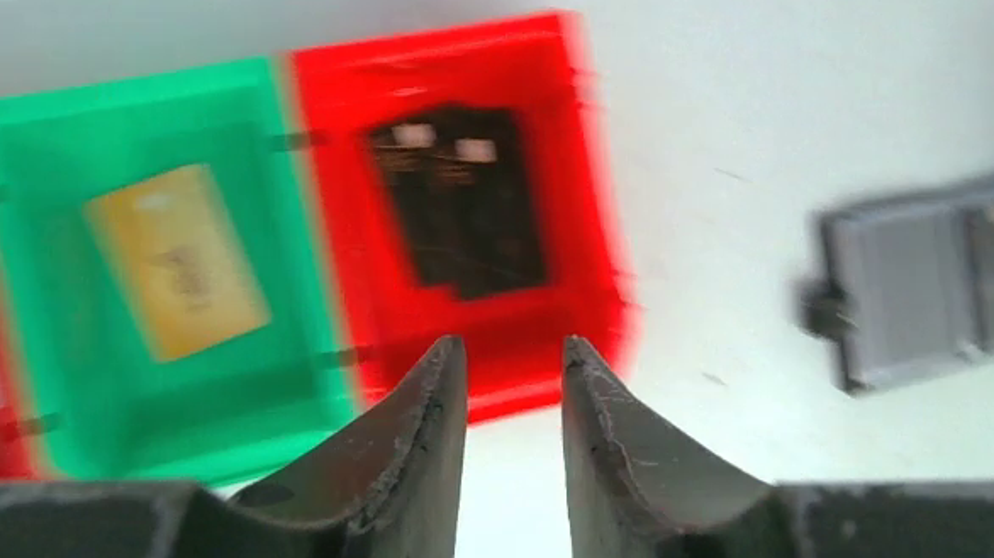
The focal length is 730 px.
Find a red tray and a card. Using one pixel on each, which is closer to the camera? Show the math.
Red tray: at (492, 63), depth ≈ 32.2 cm
Card: at (178, 262), depth ≈ 35.5 cm
Compare the depths: 32.2 < 35.5
Closer to the camera: red tray
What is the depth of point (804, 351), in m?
0.417
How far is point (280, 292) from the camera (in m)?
0.365
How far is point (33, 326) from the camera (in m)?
0.278
